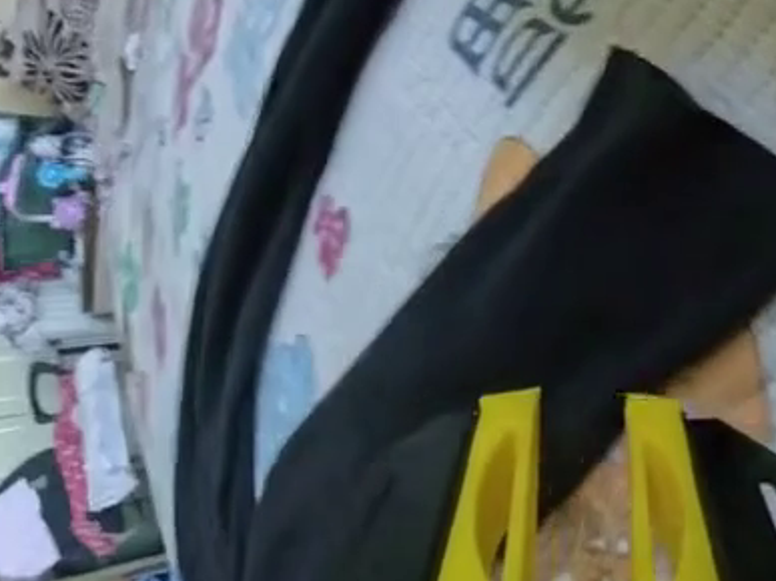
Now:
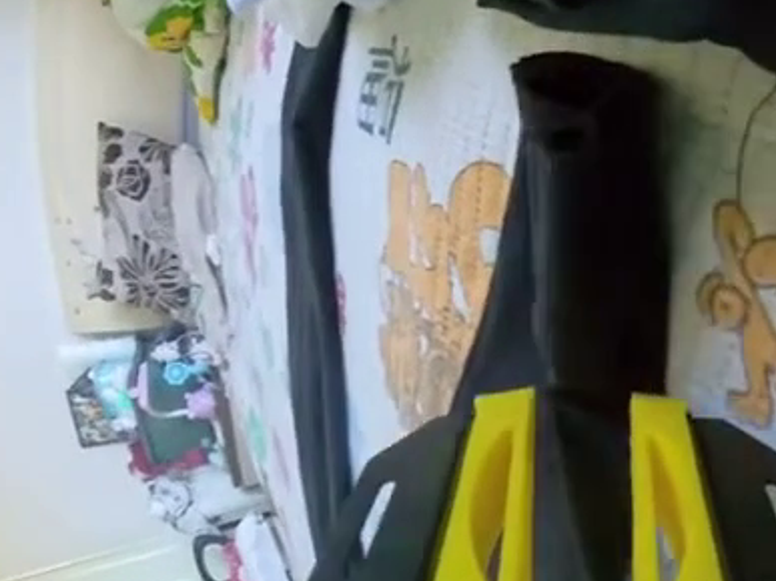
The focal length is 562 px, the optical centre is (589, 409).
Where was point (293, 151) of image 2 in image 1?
[327, 24]
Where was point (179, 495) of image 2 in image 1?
[23, 308]
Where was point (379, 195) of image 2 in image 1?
[466, 162]
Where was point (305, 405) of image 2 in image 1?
[233, 323]
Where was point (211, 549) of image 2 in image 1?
[47, 379]
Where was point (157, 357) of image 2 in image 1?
[35, 151]
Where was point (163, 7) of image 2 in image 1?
out of view
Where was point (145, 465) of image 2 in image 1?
out of view
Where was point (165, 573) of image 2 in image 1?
out of view
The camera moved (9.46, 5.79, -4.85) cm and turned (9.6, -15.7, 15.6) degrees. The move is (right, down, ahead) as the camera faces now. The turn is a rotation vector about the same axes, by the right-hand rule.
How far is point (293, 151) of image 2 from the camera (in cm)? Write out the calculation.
In image 1: (327, 24)
Lens distortion: too large to triangulate
Depth ≈ 30.5 cm
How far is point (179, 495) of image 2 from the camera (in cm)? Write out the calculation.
In image 1: (23, 308)
Lens distortion: too large to triangulate
Depth ≈ 174.1 cm
